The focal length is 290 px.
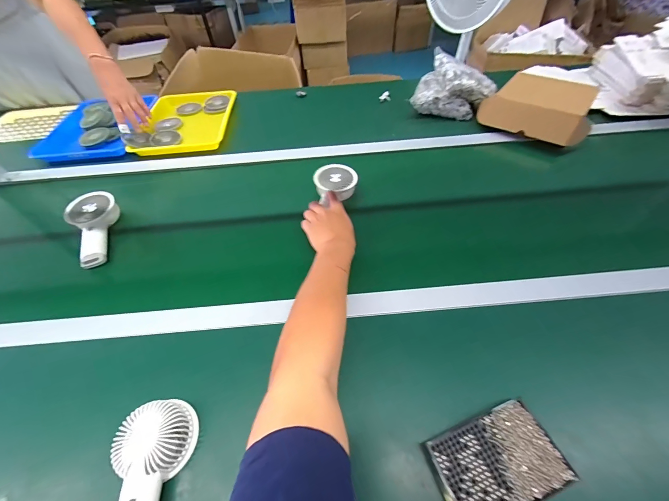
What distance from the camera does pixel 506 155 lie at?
813 millimetres

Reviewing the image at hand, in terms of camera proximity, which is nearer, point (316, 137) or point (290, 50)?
point (316, 137)

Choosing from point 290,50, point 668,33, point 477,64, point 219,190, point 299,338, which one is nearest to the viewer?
point 299,338

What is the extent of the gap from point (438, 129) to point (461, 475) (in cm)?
80.1

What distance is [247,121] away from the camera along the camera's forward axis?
0.994 meters

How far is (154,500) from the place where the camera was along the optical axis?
1.024 feet

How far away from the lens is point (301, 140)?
1.025 meters

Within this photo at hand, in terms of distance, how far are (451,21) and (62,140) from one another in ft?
4.296

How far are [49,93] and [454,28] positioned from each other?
1407 mm

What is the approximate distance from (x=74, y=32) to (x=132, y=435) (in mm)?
968

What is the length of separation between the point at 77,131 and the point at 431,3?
49.68 inches

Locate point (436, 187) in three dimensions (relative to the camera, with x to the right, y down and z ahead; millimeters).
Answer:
(390, -241, 1098)

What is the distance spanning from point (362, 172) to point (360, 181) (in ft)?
0.131

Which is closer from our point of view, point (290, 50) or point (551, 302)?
point (551, 302)

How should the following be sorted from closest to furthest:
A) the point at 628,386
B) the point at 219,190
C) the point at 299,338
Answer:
the point at 299,338, the point at 628,386, the point at 219,190

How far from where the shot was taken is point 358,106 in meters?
0.913

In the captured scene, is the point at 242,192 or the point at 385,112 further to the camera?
the point at 242,192

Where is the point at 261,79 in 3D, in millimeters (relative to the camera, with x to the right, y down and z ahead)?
(-338, -795, 1341)

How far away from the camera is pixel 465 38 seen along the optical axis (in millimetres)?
1133

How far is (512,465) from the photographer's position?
1.060ft

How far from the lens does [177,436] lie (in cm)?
34.5

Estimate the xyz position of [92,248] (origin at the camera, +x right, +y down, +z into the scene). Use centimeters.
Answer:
(-46.0, -0.4, 54.7)

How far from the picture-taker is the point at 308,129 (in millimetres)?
1002
